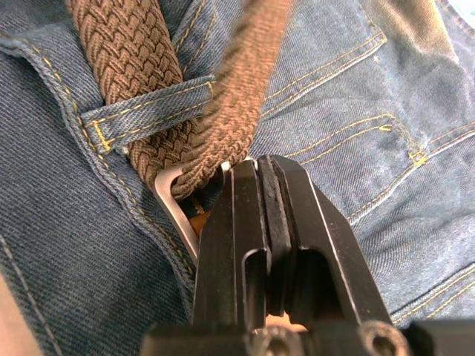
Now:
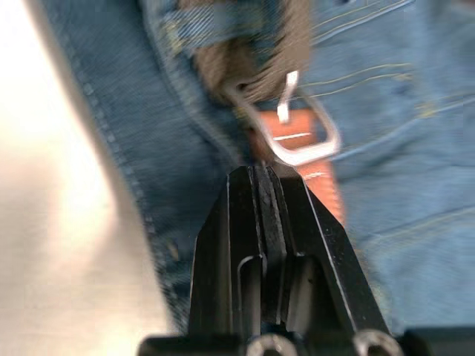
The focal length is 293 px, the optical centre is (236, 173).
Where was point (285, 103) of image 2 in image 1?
hidden
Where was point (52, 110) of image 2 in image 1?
out of view
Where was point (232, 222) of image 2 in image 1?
on the gripper
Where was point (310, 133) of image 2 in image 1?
hidden
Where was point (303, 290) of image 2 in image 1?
on the gripper
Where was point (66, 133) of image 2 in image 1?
out of view
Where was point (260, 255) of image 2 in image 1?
on the gripper
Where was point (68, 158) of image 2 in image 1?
out of view
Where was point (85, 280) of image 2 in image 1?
out of view
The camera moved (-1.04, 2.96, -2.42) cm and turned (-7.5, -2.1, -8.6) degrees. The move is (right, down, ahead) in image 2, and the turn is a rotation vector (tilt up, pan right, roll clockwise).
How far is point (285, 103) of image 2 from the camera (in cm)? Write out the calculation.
Match in image 1: hidden, so can't triangulate
Depth by eye ~ 11.5 cm
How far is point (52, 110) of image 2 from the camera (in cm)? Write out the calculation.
Match in image 1: out of view, so can't triangulate
Depth by eye ~ 10.7 cm
